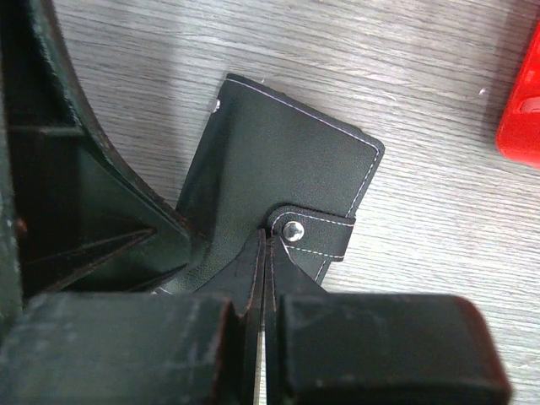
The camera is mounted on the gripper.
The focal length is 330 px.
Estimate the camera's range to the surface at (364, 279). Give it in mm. 178 mm
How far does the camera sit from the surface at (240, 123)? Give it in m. 0.146 m
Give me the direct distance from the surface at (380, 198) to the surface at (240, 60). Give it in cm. 9.8 cm
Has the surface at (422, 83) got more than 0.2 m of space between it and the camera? No
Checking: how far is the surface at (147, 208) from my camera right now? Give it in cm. 11.3 cm
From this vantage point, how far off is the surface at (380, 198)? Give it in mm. 172 mm
